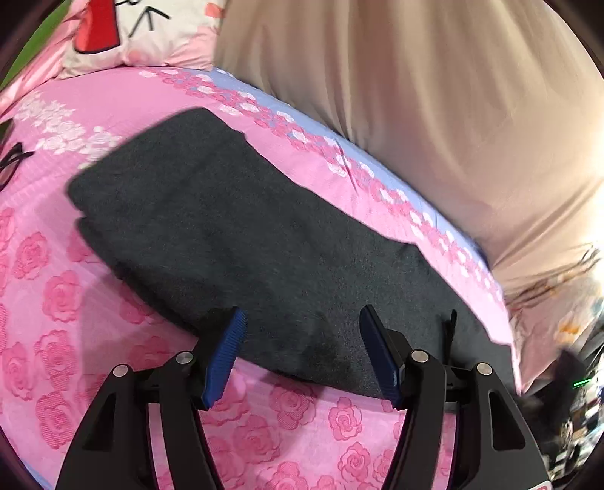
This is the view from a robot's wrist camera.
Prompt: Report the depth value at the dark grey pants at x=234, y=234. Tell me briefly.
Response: Close to 150 mm.

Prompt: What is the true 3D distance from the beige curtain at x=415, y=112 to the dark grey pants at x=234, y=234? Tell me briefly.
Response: Just about 424 mm.

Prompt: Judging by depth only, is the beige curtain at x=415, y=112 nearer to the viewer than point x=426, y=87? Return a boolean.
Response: False

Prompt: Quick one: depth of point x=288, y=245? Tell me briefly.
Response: Roughly 177 mm.

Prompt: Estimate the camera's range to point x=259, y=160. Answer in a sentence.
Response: I'd say 204 mm.

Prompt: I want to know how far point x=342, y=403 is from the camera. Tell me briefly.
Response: Around 136 mm.

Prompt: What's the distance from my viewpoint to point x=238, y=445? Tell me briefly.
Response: Roughly 89 mm from the viewpoint.

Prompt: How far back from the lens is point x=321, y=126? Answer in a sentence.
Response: The depth is 458 mm.

